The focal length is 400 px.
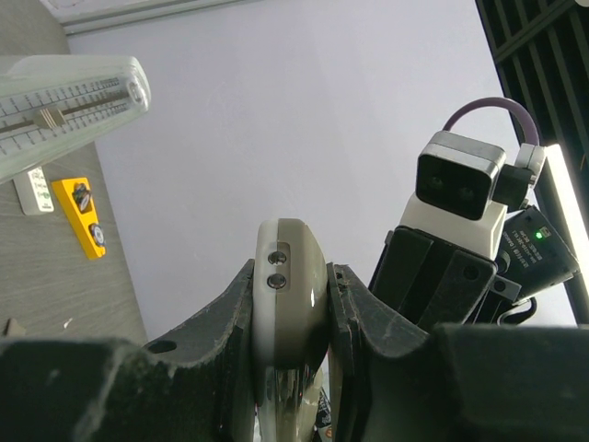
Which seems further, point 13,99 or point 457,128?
point 457,128

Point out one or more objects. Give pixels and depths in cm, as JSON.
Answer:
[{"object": "remote control", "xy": [288, 276], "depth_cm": 10.8}]

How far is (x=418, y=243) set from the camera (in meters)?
0.220

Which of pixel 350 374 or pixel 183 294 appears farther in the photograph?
pixel 183 294

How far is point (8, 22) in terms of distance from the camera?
573mm

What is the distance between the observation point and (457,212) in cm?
22.5

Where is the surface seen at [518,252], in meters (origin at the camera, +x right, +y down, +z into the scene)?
(0.152, 0.022, 0.263)

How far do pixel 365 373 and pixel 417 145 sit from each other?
2.936 feet

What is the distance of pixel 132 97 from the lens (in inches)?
12.43

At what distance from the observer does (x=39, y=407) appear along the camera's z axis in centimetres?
3.1

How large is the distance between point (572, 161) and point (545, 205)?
1.213 feet

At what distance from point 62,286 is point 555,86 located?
2.516m

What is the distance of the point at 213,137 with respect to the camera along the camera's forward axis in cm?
85.7

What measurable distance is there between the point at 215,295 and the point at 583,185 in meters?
2.257

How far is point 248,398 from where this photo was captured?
0.091m

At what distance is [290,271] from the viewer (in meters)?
0.109

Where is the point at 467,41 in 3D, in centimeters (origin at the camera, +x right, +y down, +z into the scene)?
(40.9, -42.4, 92.3)

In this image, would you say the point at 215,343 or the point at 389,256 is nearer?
the point at 215,343
